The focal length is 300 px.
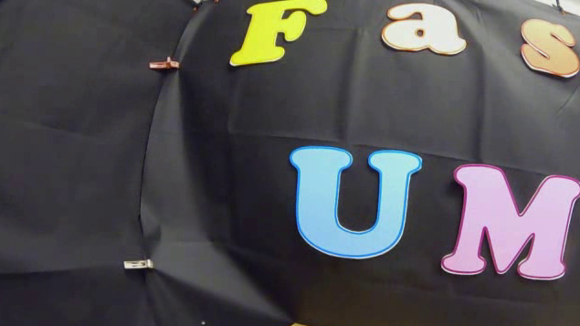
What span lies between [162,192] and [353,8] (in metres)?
0.94

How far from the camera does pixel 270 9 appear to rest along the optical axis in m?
1.00

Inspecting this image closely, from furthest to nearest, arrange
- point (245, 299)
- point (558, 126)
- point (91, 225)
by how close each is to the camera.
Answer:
point (245, 299)
point (91, 225)
point (558, 126)

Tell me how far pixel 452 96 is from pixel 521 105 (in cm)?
19.9

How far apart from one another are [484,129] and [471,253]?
368 mm

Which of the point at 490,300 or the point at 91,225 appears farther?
the point at 91,225

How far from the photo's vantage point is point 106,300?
0.66 metres

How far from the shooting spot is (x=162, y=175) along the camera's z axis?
91.5 cm

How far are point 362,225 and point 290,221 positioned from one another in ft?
0.68

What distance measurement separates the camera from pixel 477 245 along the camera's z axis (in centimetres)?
58.0

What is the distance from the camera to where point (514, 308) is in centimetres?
51.1

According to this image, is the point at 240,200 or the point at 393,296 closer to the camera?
the point at 393,296

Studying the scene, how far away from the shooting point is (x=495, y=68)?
2.123 feet

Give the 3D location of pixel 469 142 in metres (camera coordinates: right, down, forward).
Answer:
(0.445, -0.076, 0.643)

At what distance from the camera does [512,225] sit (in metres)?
0.55

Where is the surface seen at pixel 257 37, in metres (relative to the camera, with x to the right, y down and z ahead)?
(-0.137, -0.520, 0.980)

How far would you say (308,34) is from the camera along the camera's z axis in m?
0.91

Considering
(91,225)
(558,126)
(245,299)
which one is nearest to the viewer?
(558,126)

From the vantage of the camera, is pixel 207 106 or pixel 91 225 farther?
pixel 207 106

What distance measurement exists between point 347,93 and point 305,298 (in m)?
0.71

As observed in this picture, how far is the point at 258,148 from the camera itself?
0.88 m

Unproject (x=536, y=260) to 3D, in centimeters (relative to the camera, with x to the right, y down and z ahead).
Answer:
(61.3, 25.2, 50.0)

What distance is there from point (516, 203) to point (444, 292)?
33.0 cm
